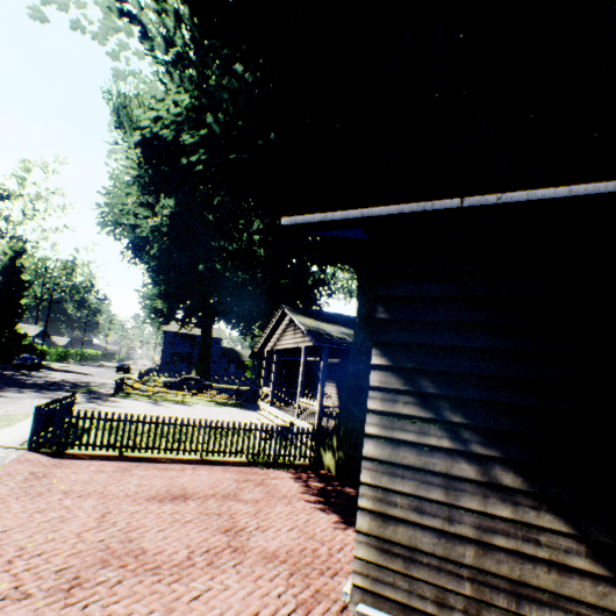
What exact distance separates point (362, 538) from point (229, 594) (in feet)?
9.02

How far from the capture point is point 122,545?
5.73 m

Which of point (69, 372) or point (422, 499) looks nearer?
point (422, 499)

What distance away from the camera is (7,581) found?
14.5 feet

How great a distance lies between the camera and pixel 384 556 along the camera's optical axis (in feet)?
11.1

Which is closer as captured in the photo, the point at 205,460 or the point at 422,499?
the point at 422,499

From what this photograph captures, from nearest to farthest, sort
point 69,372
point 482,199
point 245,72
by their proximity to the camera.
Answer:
point 482,199 → point 245,72 → point 69,372

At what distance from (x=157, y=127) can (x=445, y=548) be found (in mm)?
11163

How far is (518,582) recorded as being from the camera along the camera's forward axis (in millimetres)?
2945

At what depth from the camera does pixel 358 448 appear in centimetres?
1143

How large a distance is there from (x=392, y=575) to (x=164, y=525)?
5115mm

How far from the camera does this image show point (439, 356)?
11.7ft

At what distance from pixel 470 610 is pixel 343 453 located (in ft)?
28.9

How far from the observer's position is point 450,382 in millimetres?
3484

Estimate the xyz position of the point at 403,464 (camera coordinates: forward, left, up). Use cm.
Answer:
(349, -90, -150)

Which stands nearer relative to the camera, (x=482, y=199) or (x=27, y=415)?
(x=482, y=199)

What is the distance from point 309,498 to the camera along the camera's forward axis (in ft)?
30.7

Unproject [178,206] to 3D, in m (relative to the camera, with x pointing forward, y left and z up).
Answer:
(12.49, 4.36, 3.35)

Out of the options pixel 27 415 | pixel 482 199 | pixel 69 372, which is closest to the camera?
pixel 482 199

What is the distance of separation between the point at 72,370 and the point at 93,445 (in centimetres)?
4740

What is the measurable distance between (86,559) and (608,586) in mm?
6319

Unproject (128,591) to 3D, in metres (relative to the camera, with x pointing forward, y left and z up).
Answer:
(4.61, 2.41, -3.81)

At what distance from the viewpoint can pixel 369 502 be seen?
354cm
